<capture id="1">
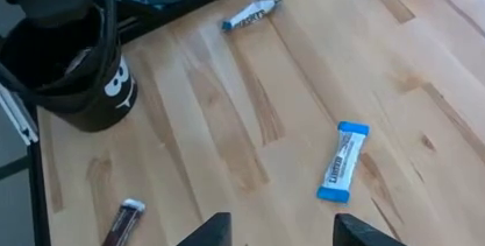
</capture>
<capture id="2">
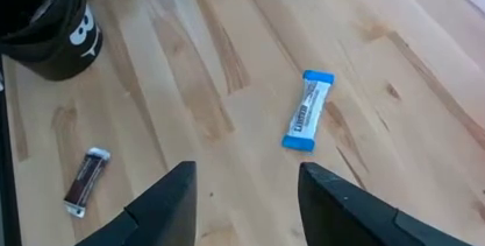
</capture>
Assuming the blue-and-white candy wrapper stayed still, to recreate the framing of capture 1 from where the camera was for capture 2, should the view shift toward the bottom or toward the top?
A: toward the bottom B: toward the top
B
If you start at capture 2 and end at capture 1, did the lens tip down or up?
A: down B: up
B
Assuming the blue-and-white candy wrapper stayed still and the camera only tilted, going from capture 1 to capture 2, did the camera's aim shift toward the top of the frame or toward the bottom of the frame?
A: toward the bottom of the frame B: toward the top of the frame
A
